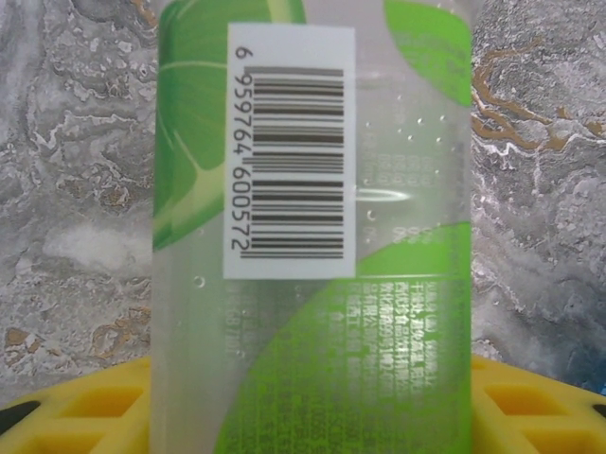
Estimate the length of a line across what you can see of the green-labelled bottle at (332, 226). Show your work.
Real size ~ 4.7 cm
Edges: (154, 225), (470, 228)
Size in the image = sqrt((470 - 154)**2 + (228 - 225)**2) = 316 px
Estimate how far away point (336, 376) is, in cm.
5.0
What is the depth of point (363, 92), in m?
0.052
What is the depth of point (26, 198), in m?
0.100
